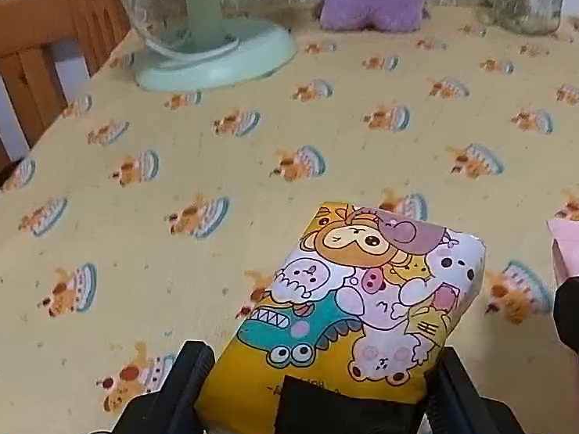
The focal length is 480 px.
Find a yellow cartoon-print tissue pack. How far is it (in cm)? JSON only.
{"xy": [320, 378], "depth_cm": 9.9}
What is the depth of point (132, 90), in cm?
44.2
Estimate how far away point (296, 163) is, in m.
0.315
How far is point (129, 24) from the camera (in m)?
0.601
